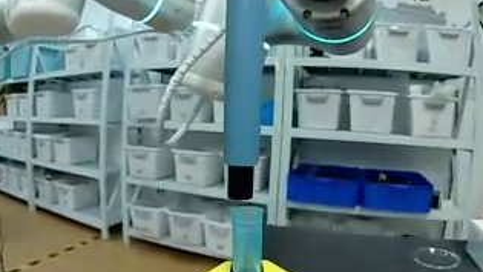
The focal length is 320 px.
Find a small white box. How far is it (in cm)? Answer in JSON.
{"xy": [373, 106], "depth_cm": 171.9}
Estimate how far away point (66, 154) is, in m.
2.57
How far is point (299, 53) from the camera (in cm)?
190.7
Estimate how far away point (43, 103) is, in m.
2.66
